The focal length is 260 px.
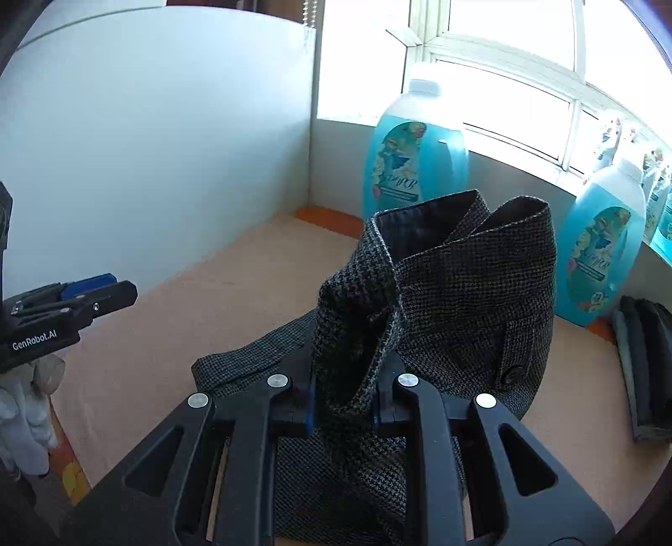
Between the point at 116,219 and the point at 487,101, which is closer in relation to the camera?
the point at 116,219

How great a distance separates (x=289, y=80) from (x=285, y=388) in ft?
1.537

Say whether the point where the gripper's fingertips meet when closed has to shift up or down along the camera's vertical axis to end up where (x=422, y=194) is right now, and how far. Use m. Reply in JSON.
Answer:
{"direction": "up", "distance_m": 0.138}

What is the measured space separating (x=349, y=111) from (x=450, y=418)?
62.6 cm

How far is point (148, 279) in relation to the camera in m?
0.292

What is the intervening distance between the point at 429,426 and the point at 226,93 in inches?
16.00

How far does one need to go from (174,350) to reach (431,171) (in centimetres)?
38.0

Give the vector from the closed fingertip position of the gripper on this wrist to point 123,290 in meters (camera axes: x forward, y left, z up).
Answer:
(0.018, 0.163, 0.019)

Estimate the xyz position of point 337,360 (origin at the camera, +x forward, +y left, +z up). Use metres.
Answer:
(0.093, 0.000, -0.035)

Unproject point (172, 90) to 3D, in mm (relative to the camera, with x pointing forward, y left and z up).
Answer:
(213, 199, 214)

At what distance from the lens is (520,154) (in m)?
0.782

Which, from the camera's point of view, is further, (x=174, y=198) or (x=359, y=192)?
(x=359, y=192)

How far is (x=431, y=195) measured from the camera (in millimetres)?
343

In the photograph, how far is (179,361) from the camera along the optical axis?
202mm

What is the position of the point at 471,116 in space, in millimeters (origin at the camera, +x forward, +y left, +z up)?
(882, -580, 650)

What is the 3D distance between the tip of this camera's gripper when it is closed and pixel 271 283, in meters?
0.201

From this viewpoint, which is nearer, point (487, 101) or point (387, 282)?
point (387, 282)

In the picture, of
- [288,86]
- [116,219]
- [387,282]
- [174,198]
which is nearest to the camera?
[387,282]

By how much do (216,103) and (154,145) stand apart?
0.106 meters

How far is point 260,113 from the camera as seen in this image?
1.159ft

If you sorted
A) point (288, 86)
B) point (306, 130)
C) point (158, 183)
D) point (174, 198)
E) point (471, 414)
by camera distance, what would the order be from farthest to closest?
point (306, 130), point (288, 86), point (174, 198), point (158, 183), point (471, 414)

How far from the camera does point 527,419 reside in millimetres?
169

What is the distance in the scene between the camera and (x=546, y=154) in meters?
0.763

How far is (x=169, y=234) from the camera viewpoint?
0.304m

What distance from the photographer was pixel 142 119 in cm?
20.0

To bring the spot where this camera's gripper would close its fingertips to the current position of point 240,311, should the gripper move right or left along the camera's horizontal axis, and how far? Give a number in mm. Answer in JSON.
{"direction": "left", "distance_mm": 106}

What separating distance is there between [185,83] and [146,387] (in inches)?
13.51
